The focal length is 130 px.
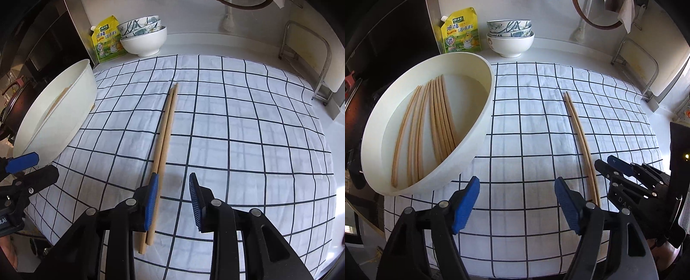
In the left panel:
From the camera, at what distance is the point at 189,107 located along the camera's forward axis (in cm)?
18.6

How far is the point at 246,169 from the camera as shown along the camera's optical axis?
0.132 meters

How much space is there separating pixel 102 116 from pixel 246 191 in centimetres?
24.3

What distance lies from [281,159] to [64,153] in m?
0.347

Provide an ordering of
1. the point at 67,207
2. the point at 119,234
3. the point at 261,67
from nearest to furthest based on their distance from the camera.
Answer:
the point at 119,234 < the point at 67,207 < the point at 261,67

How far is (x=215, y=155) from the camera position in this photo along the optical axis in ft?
0.477

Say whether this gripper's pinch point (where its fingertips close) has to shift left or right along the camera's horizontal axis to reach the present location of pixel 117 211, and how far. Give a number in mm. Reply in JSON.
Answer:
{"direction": "left", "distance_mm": 34}

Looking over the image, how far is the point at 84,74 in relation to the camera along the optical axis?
0.167m

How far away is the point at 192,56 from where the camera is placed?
0.222m

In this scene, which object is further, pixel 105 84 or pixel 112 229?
pixel 105 84

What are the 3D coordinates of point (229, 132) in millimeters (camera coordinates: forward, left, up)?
(157, -72, 18)

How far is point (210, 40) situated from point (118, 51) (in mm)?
313

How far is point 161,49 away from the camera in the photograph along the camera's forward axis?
1.079 ft

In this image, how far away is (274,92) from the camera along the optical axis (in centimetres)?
18.1

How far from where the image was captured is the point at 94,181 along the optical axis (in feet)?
0.491

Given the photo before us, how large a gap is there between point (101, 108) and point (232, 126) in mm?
228

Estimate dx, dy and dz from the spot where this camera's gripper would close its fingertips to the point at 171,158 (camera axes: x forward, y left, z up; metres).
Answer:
(0.023, 0.003, 0.024)

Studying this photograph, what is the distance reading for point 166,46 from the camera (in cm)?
33.5

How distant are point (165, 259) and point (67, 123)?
0.231m

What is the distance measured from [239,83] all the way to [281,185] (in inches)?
7.29

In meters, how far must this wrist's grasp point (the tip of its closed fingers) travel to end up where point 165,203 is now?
0.024

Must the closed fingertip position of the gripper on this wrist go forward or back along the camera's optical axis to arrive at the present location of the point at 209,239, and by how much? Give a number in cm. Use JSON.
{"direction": "back", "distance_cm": 2.5}

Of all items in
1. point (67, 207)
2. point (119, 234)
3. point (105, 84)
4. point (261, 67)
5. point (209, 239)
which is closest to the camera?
point (119, 234)

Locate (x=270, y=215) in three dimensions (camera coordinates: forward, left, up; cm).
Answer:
(10.1, -10.6, -7.5)

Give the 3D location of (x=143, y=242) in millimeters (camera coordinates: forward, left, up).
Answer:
(107, 31, -97)

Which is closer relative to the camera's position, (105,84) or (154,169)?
(154,169)

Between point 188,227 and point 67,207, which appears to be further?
point 67,207
